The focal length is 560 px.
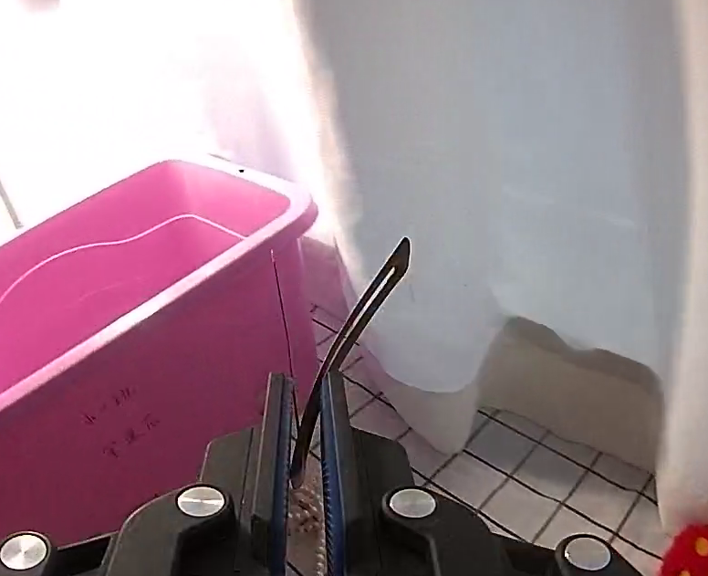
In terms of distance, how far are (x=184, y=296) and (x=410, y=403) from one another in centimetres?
19.7

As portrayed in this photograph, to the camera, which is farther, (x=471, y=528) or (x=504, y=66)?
(x=504, y=66)

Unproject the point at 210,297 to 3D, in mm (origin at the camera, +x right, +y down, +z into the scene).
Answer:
(-90, 6, 346)

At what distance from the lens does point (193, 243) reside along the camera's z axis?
0.572 metres

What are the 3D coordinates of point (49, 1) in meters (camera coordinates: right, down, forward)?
(-0.336, -0.322, 0.504)

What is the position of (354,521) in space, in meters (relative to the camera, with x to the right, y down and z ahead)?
(0.001, 0.034, 0.078)

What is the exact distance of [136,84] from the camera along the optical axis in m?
0.490

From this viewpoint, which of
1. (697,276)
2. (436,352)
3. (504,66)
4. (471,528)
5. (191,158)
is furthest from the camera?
(191,158)

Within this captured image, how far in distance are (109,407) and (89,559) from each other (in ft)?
0.973

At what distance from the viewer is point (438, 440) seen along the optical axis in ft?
1.417

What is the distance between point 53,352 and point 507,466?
0.441 meters

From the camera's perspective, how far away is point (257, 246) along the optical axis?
1.186ft

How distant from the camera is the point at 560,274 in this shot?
0.365 m

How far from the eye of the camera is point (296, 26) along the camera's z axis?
0.273m

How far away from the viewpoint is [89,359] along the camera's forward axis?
0.977 feet

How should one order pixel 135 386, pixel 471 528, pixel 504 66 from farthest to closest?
pixel 135 386 → pixel 504 66 → pixel 471 528

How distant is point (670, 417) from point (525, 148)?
0.186 meters

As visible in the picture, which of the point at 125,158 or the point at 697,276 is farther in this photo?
the point at 125,158

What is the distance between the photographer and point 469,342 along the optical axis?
388 millimetres

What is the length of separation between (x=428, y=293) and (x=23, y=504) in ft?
1.014

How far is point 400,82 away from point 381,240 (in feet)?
0.323

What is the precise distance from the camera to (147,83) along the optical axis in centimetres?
48.0
